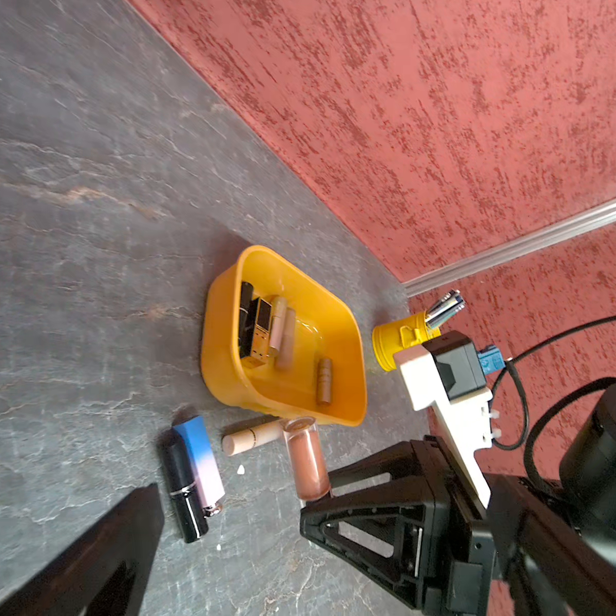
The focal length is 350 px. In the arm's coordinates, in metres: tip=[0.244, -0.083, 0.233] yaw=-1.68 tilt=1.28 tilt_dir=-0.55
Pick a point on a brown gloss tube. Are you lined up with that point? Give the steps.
Brown gloss tube: at (303, 443)
Going straight down, the gripper lands at: (9, 527)
Error right in the image ≈ 0.091 m
Error up in the image ≈ 0.041 m
Image right, in the arm's axes = (cos(yaw), sin(yaw)) = (cos(-1.68), sin(-1.68)) = (-0.109, -0.994)
Image up, in the arm's axes = (-sin(yaw), cos(yaw)) = (0.994, -0.109)
Move = error right × image right + error up × image up = 0.091 × (-0.109, -0.994) + 0.041 × (0.994, -0.109) = (0.031, -0.095) m
Target = tip + move = (0.244, -0.083) + (0.031, -0.095) = (0.275, -0.178) m
Distance to move = √(0.031² + (-0.095)²) = 0.100 m
Lined up (within 0.02 m)? 0.100 ≥ 0.02, so no
